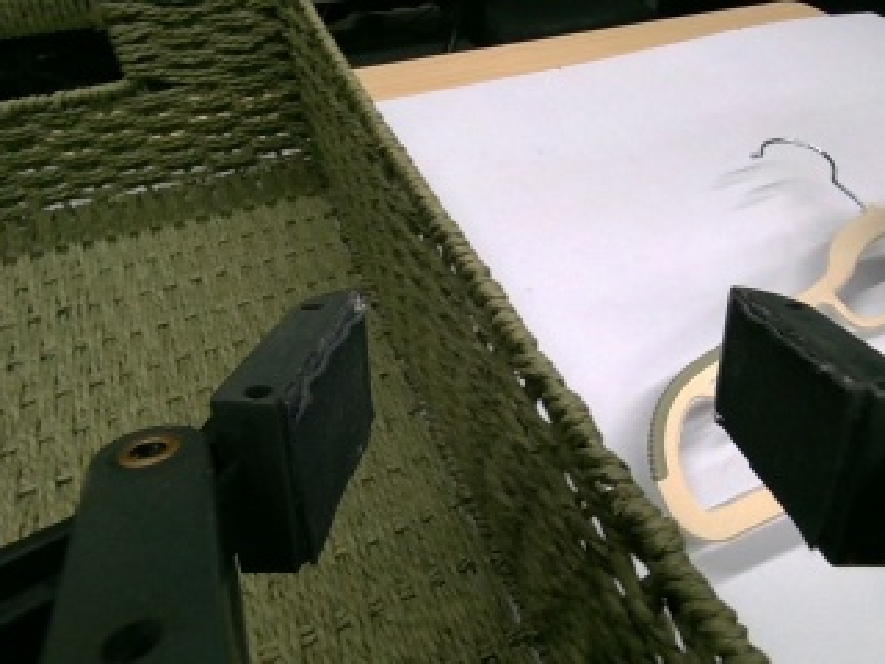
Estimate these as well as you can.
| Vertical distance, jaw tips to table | 15.1 centimetres |
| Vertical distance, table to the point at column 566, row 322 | 0.0 centimetres |
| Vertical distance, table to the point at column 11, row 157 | 4.0 centimetres |
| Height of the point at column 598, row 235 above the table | 0.0 centimetres |
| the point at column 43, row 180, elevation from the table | 2.5 centimetres |
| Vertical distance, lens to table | 22.8 centimetres |
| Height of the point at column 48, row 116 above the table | 5.8 centimetres |
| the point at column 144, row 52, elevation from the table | 8.4 centimetres |
